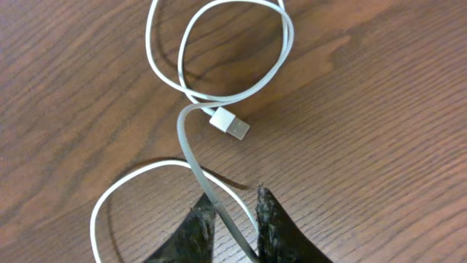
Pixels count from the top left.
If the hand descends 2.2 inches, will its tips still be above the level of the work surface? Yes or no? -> Yes
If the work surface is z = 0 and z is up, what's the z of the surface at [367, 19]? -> Its height is 0.0 inches.
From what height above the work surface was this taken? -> It's 6.6 inches up.
